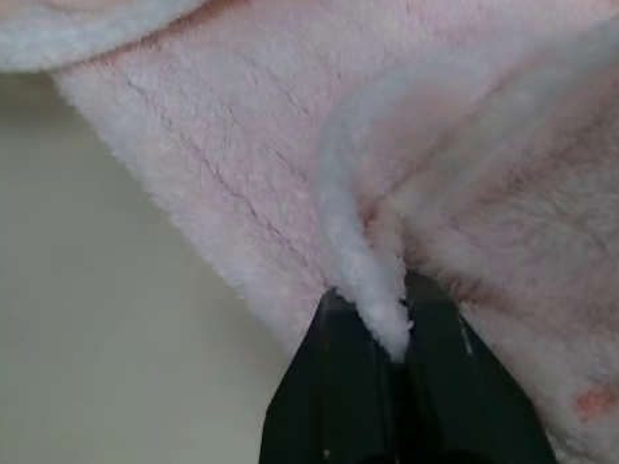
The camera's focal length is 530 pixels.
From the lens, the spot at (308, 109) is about 4.2 inches away.
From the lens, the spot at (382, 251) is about 3.3 inches away.
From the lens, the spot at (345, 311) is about 2.9 inches away.
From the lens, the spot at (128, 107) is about 4.6 inches away.
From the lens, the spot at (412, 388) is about 2.5 inches away.
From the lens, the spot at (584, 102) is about 3.6 inches away.
